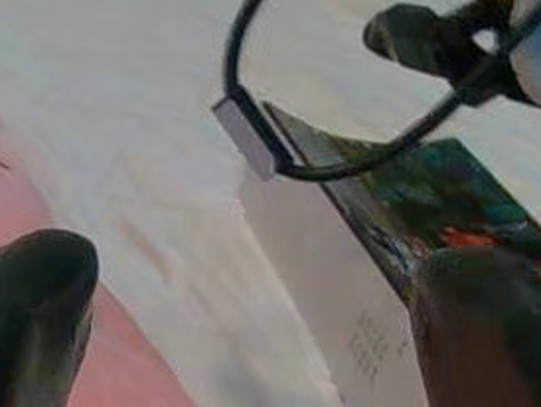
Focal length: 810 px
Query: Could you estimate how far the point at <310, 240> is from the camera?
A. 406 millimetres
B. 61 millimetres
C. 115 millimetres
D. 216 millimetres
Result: A
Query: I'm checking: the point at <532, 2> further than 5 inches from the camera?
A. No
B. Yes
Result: B
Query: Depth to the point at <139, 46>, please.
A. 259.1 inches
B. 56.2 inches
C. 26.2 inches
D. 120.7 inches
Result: C
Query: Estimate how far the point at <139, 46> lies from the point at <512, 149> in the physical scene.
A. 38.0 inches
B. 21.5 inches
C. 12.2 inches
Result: C
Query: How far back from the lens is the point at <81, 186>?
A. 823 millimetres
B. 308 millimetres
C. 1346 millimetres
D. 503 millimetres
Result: D
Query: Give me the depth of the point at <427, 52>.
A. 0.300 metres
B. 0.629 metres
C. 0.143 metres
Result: A
